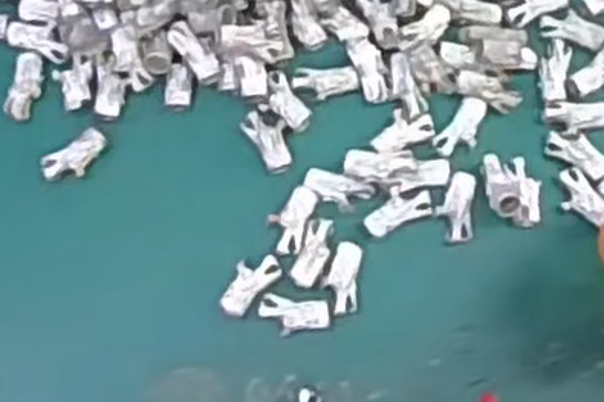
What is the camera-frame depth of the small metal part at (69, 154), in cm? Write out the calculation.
Edge pixels: (43, 177), (106, 137)
True size parallel to the image plane ≈ 2.5 cm
Apparent size = √((106 − 43)² + (177 − 137)²) = 75 px
Focal length ≈ 1010 px
Distance from the camera = focal length × true size ÷ apparent size = 1010 × 2.5 ÷ 75 = 33.7 cm
